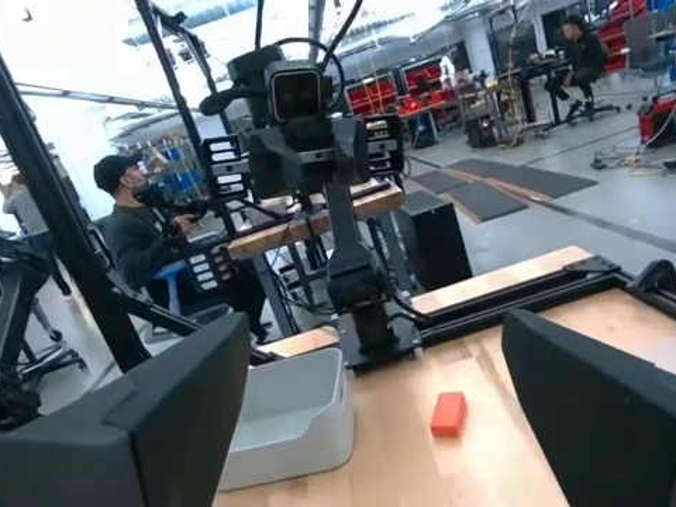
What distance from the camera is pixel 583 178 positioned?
4.022m

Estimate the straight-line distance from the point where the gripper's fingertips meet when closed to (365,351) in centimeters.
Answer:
59.4

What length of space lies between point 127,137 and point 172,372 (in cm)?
524.6

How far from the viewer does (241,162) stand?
437mm

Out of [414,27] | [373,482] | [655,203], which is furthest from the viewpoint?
[414,27]

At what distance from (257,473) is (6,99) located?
0.566 m

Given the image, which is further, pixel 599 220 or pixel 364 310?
pixel 599 220

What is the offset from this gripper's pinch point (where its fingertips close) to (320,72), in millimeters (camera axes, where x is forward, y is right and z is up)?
(316, -27, 187)

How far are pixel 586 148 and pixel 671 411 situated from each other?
5671 mm

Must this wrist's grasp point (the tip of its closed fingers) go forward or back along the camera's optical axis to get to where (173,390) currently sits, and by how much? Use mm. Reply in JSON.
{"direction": "back", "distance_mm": 42}

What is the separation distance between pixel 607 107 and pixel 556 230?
3.670 m

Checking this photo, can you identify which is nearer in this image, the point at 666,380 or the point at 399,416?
the point at 666,380

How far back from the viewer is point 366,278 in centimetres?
66.0

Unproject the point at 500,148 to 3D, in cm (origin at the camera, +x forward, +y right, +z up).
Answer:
(601.5, 216.4, 139.5)

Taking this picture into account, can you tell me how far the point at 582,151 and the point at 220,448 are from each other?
557.3cm

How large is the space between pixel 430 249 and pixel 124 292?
2067 mm

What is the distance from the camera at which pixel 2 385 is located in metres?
0.692

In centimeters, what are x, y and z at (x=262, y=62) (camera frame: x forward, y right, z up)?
(45.9, -7.6, 19.3)

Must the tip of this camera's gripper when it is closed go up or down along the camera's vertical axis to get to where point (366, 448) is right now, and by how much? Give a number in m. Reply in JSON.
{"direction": "down", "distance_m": 0.209}

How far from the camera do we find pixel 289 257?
2773 mm

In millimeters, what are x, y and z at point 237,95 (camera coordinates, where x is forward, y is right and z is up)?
(469, -104, 164)

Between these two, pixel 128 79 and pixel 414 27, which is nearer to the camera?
pixel 128 79

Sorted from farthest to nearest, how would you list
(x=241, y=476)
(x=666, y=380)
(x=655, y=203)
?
(x=655, y=203) > (x=241, y=476) > (x=666, y=380)

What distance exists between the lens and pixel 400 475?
475 millimetres

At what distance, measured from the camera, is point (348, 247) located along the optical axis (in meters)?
0.682

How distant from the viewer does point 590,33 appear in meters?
5.055

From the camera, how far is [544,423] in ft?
0.295
